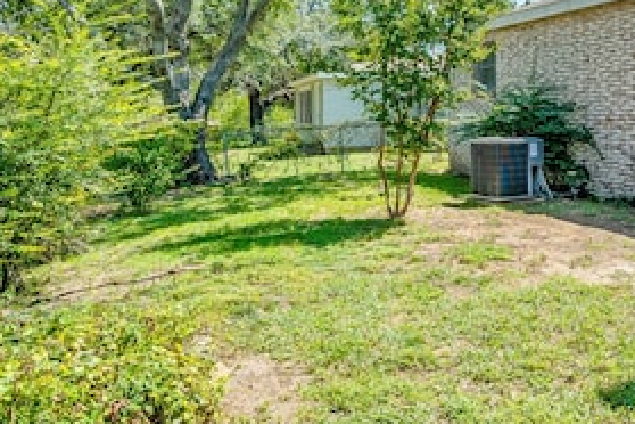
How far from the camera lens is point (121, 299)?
5914mm

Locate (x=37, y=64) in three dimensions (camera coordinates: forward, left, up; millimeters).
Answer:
(6230, 2349, 1336)

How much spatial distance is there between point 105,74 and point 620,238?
5632 mm

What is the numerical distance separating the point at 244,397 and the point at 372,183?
8.43m

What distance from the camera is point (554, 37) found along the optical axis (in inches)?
406

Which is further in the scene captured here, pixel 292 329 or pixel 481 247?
pixel 481 247

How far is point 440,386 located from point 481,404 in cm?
33

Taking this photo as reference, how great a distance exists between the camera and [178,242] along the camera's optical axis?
816cm

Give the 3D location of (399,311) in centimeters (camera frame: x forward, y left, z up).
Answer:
(481, -64, -72)

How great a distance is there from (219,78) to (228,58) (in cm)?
47

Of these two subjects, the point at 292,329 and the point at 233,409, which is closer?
the point at 233,409

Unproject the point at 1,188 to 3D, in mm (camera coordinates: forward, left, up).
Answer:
(5982, 2445, 254)

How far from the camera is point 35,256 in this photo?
23.3 feet

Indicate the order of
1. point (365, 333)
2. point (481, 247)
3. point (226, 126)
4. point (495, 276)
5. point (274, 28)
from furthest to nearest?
point (274, 28) > point (226, 126) > point (481, 247) > point (495, 276) > point (365, 333)

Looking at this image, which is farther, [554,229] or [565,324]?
[554,229]

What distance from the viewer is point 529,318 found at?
14.1 feet

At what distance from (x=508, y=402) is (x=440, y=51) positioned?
5.23m

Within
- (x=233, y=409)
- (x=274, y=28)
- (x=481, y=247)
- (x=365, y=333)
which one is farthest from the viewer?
(x=274, y=28)

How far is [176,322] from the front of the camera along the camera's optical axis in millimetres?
3977

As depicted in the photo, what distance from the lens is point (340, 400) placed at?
349 cm

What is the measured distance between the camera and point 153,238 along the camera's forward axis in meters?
8.64

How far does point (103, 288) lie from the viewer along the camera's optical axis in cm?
643

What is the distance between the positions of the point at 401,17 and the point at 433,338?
445 centimetres
